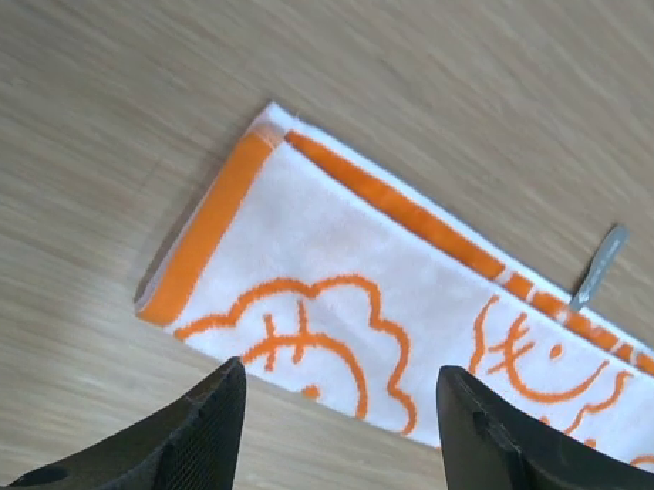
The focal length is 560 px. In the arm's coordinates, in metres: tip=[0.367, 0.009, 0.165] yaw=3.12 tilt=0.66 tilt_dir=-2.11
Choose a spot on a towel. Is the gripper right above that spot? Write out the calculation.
Towel: pixel (310, 267)
Going straight down, the gripper lands at: (240, 251)
Offset right in the picture ≈ 0.037 m
Offset up in the picture ≈ -0.012 m
Picture right, in the arm's axes = (cos(yaw), sin(yaw)) = (cos(3.12), sin(3.12)) = (-1.000, 0.022)
Picture up, in the arm's axes = (-sin(yaw), cos(yaw)) = (-0.022, -1.000)
Move = offset right × picture right + offset up × picture up = 0.037 × (-1.000, 0.022) + (-0.012) × (-0.022, -1.000) = (-0.037, 0.013) m
Target = tip + move = (0.367, 0.009) + (-0.037, 0.013) = (0.330, 0.022) m
Length of the move = √((-0.037)² + 0.013²) = 0.039 m
Lined up (within 0.02 m)? 0.039 ≥ 0.02, so no
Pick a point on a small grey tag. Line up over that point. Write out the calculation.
Small grey tag: pixel (617, 236)
Going straight down, the gripper lands at: (240, 251)
Offset right in the picture ≈ 0.253 m
Offset up in the picture ≈ -0.010 m, after correcting for the viewing angle (in raw pixels, the point is above the landing spot)
Picture right, in the arm's axes = (cos(yaw), sin(yaw)) = (cos(3.12), sin(3.12)) = (-1.000, 0.022)
Picture up, in the arm's axes = (-sin(yaw), cos(yaw)) = (-0.022, -1.000)
Move = offset right × picture right + offset up × picture up = 0.253 × (-1.000, 0.022) + (-0.010) × (-0.022, -1.000) = (-0.253, 0.016) m
Target = tip + move = (0.367, 0.009) + (-0.253, 0.016) = (0.114, 0.025) m
Length of the move = √((-0.253)² + 0.016²) = 0.254 m
Lined up before moving (within 0.02 m)? 0.254 ≥ 0.02, so no
